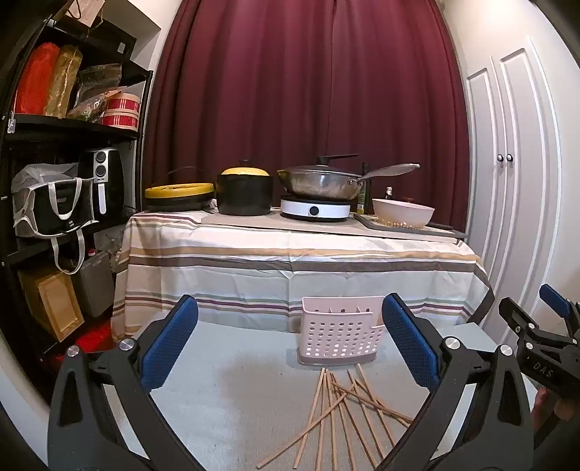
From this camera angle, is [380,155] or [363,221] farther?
[380,155]

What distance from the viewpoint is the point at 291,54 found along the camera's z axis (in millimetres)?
904

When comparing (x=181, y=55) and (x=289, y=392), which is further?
(x=181, y=55)

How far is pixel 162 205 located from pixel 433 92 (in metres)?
1.414

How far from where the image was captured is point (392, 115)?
3.211 feet

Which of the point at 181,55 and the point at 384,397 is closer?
the point at 384,397

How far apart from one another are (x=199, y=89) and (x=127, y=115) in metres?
0.447

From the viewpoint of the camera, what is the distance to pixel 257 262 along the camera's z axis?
620 millimetres

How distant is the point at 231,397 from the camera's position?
1.080ft

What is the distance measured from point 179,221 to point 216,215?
0.134 metres

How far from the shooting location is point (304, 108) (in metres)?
1.030

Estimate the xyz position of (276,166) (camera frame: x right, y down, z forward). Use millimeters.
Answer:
(-69, -342, 1094)

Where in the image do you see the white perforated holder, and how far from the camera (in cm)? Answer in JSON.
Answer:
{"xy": [339, 334], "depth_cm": 41.8}

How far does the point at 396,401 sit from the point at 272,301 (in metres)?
0.441

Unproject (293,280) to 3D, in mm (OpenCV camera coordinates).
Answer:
(8, 132, 622)

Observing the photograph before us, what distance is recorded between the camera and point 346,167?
1.029 metres

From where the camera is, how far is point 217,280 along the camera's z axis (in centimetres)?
64.4

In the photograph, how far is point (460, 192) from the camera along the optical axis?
88.3 cm
